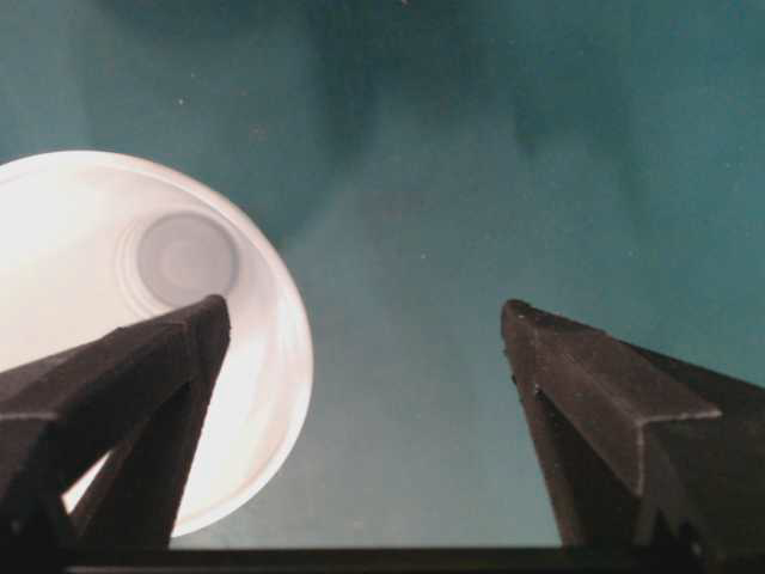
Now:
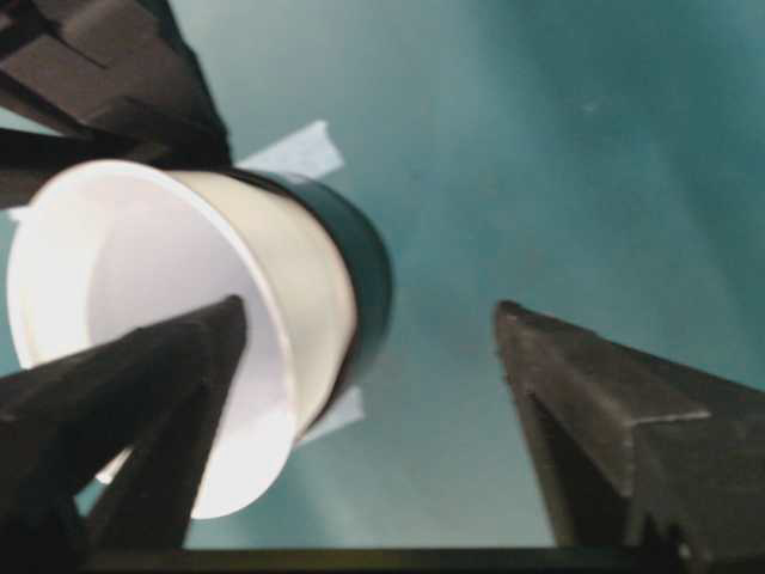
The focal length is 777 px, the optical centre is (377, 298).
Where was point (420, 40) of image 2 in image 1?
out of view
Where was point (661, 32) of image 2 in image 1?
out of view
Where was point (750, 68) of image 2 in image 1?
out of view
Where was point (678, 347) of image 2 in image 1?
[595, 249]
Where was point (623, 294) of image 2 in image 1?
[544, 177]
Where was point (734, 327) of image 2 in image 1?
[662, 233]
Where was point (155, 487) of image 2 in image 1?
on the gripper
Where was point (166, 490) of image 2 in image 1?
on the gripper
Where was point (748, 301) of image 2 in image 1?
[684, 205]
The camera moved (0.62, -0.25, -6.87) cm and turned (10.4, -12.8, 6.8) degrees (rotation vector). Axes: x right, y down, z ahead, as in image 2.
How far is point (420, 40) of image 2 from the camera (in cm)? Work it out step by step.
Same point in image 1: out of view, so can't triangulate
Depth: about 27.9 cm
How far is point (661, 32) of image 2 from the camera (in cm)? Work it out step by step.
Same point in image 1: out of view, so can't triangulate
Depth: about 26.7 cm
